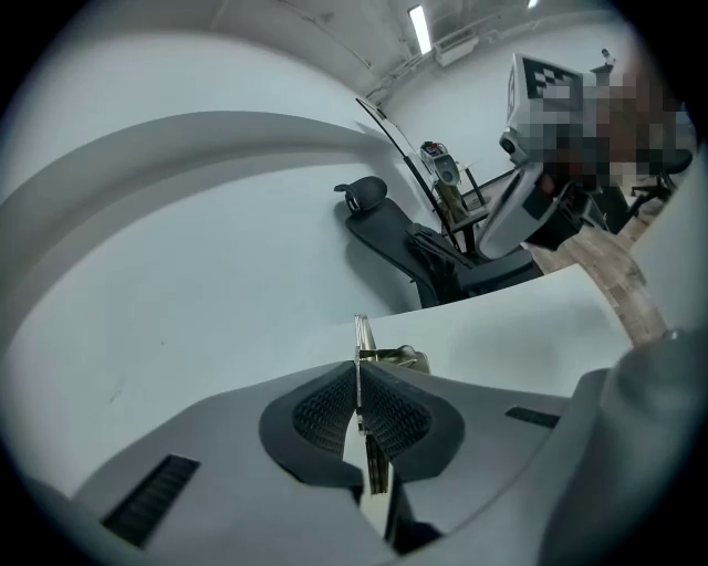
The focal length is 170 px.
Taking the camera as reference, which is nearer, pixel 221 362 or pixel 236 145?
pixel 221 362

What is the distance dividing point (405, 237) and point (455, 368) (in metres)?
0.69

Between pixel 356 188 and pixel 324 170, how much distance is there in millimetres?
259

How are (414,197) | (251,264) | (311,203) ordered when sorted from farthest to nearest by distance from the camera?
1. (414,197)
2. (311,203)
3. (251,264)

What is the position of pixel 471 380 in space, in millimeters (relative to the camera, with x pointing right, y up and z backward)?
(145, -123, -165)

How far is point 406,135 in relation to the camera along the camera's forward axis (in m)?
3.19

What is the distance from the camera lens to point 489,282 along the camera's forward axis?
43.3 cm

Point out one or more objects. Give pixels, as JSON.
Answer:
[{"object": "strip", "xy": [362, 336]}]

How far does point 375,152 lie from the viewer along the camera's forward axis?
1567mm

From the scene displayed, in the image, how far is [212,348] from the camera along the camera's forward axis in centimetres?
30.5

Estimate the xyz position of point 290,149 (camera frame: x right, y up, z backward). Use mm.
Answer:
(-319, 657, -671)

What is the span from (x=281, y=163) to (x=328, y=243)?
0.43m

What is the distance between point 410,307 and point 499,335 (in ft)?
2.77

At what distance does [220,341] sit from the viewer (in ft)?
1.06

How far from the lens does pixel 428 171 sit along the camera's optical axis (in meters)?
1.90

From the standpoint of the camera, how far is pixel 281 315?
455 millimetres

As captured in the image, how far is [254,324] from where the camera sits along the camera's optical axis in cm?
39.6

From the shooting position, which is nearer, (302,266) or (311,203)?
(302,266)
